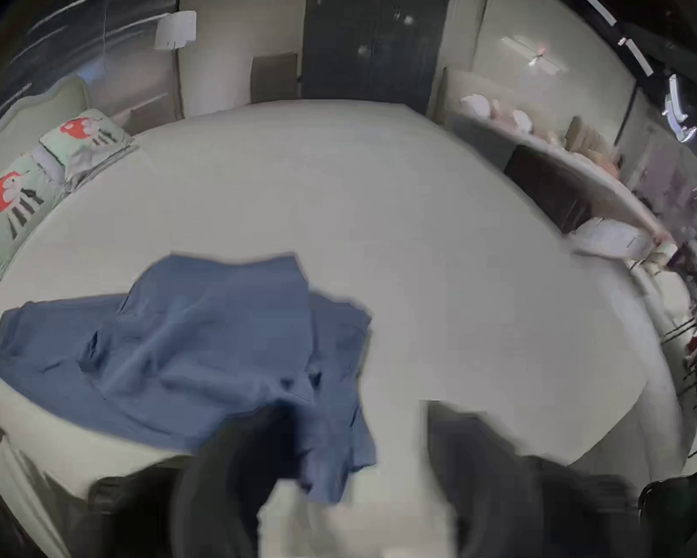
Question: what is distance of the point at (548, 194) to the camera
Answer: about 105.1cm

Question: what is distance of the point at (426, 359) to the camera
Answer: about 18.2cm

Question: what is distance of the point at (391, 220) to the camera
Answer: about 30.0cm

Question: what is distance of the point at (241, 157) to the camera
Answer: about 43.2cm

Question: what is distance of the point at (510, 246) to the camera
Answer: about 29.9cm

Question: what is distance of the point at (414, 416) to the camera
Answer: about 14.7cm

